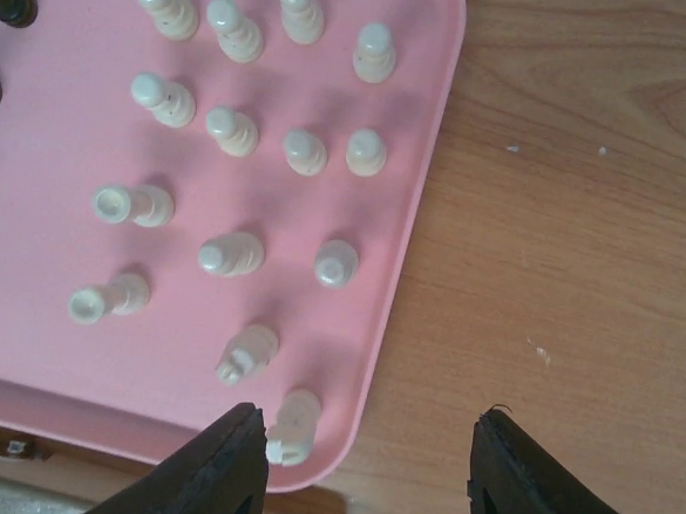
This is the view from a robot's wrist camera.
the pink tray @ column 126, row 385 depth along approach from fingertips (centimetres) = 7.7
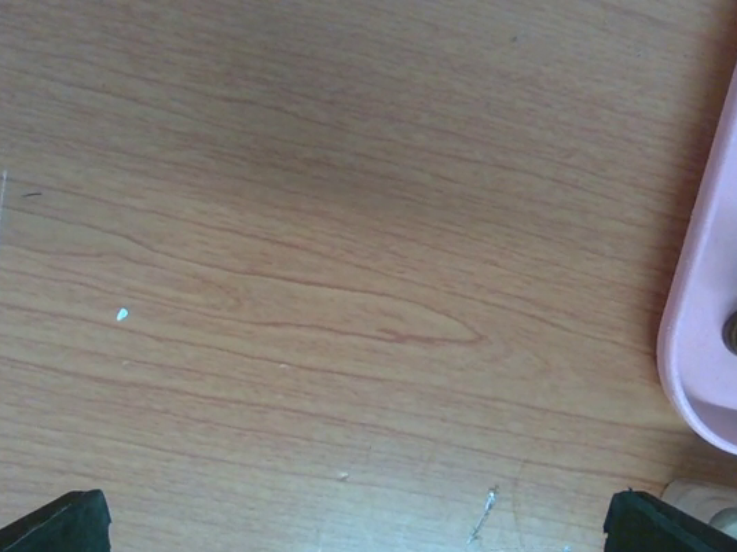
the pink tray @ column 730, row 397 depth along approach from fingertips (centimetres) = 7.4
